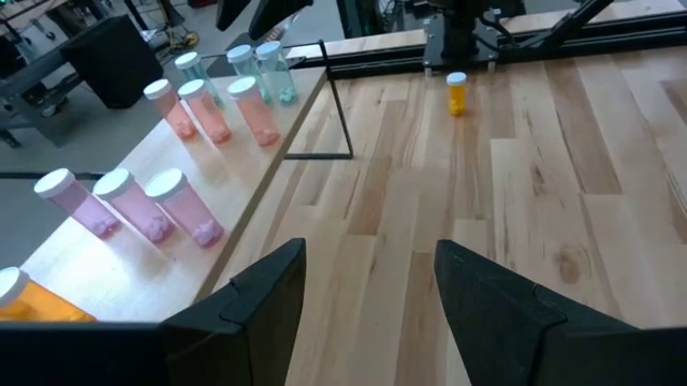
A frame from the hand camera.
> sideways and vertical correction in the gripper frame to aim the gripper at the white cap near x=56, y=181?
22.8 centimetres to the left and 2.3 centimetres down
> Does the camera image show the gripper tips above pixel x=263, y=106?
no
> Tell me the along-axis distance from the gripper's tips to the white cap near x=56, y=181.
approx. 14.9 centimetres
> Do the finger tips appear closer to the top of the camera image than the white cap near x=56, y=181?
no
